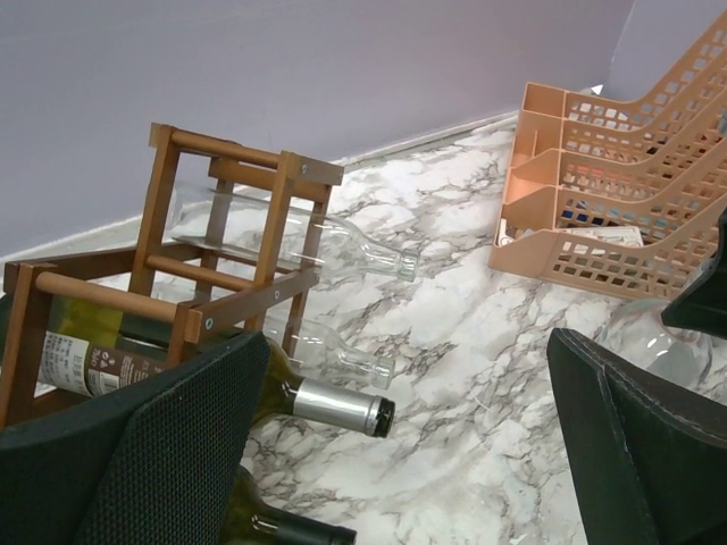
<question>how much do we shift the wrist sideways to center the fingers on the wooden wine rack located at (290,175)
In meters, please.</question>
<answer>I'd say 0.102 m to the left.</answer>
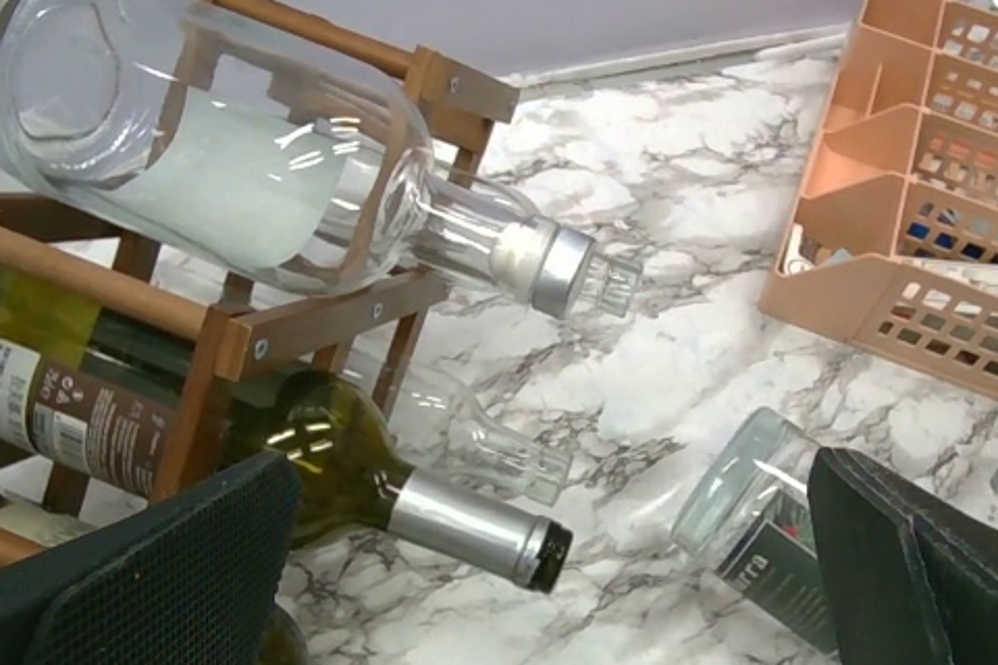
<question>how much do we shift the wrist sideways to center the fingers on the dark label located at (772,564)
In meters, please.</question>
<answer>I'd say 0.100 m to the right.</answer>
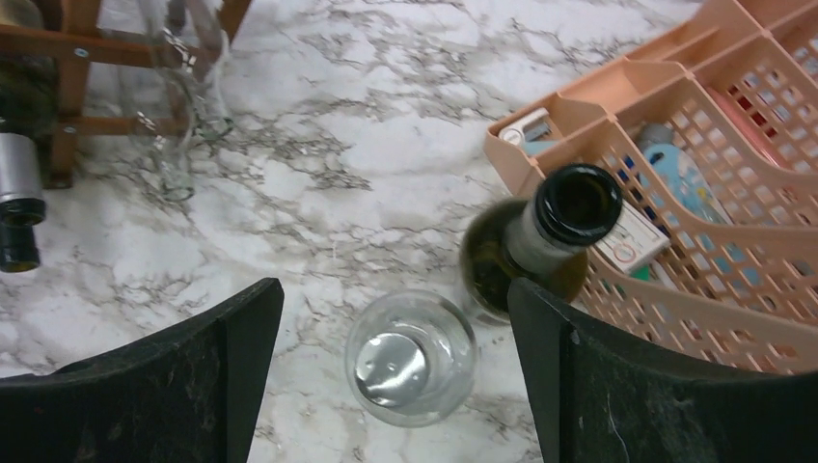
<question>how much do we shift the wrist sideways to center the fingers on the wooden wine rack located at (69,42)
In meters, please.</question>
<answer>I'd say 0.264 m to the left.</answer>
